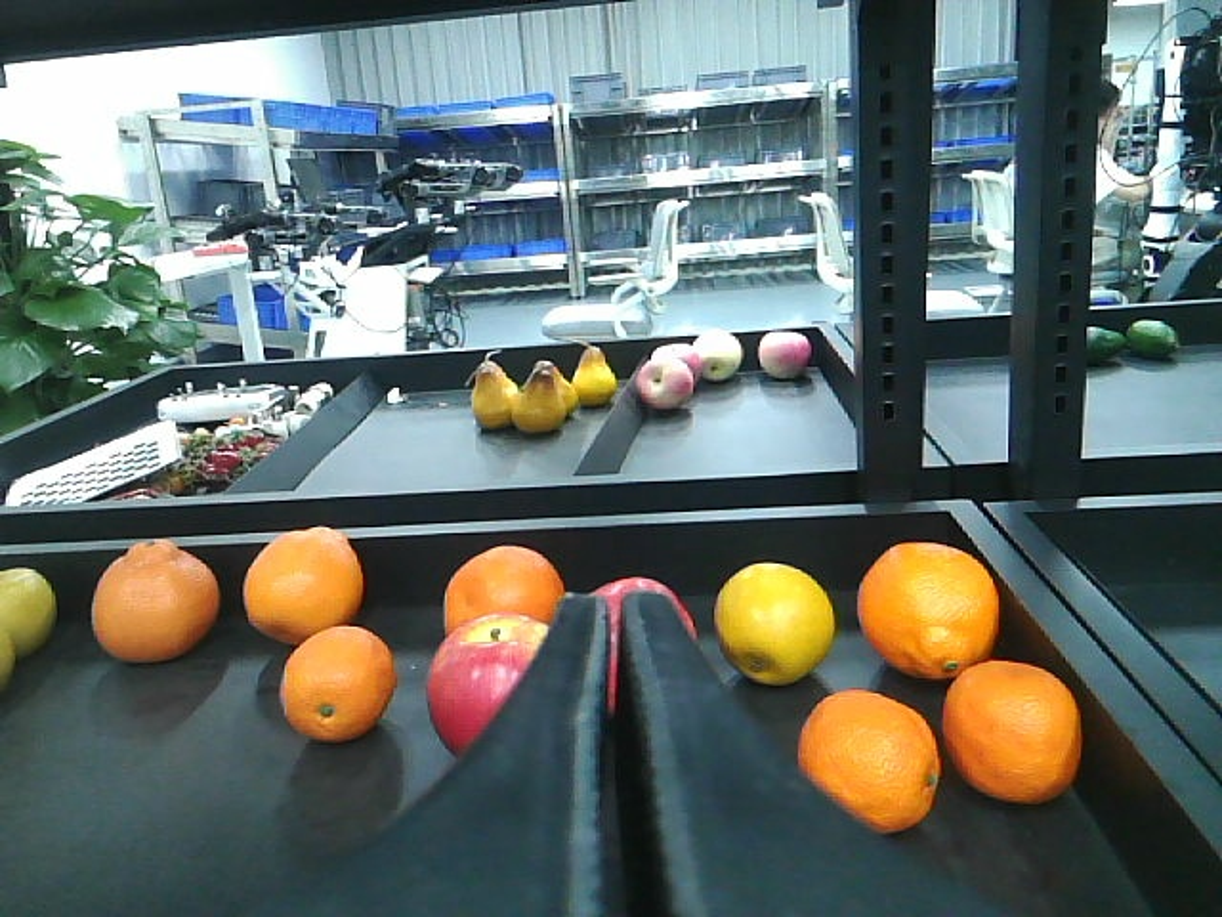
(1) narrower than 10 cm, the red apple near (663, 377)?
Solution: Yes
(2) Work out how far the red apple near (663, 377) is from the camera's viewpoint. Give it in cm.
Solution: 136 cm
